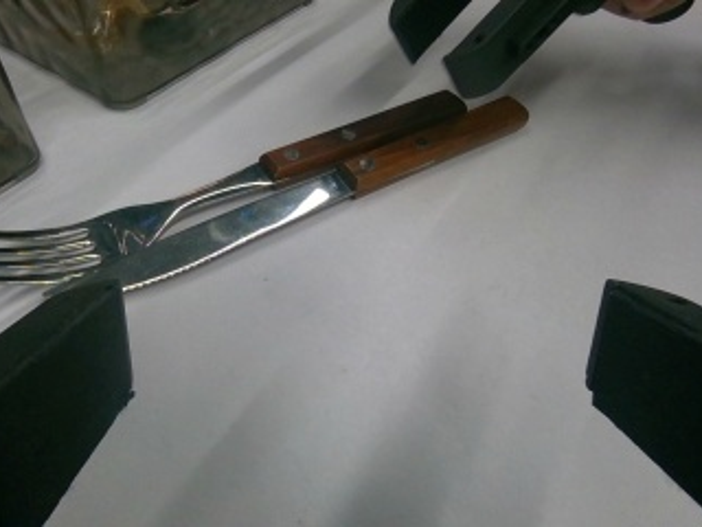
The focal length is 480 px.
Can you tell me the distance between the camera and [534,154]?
0.22 m

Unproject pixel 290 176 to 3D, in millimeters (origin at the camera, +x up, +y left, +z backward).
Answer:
(32, 23, -177)

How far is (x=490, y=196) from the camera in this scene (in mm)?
199

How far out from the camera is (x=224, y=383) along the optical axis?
132 millimetres

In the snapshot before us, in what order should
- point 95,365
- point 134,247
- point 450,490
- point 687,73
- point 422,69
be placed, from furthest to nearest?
point 687,73 → point 422,69 → point 134,247 → point 450,490 → point 95,365

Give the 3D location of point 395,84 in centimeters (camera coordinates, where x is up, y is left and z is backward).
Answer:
(8.9, -2.2, -23.8)

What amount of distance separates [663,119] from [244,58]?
0.22 meters

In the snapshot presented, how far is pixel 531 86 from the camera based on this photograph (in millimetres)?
257

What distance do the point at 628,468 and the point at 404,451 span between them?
6.4 centimetres

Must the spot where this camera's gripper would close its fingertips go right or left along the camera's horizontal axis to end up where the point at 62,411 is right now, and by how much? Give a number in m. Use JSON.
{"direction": "left", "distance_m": 0.042}

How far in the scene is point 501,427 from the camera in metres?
0.14

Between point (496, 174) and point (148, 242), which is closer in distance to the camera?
point (148, 242)

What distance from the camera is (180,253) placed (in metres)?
0.15

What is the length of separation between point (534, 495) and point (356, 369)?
2.24 inches

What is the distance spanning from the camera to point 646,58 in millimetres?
297

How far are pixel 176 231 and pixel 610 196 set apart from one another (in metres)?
0.18

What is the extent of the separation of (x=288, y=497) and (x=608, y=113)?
0.24m

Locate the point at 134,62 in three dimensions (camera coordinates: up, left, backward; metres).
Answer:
(0.081, 0.087, -0.184)

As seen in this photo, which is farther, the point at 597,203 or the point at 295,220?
the point at 597,203

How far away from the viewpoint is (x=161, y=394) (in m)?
0.13

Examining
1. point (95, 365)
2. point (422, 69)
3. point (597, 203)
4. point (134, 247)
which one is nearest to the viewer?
point (95, 365)

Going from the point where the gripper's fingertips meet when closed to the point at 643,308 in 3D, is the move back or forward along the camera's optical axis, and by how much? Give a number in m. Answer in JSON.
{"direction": "back", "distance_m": 0.039}

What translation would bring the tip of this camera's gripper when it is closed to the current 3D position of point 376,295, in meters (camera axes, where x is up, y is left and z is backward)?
(-0.003, -0.008, -0.046)

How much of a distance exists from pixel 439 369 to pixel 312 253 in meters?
0.06

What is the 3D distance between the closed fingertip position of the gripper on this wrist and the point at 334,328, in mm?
38

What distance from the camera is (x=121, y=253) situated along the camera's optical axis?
0.494 feet

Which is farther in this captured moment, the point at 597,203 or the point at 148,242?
the point at 597,203
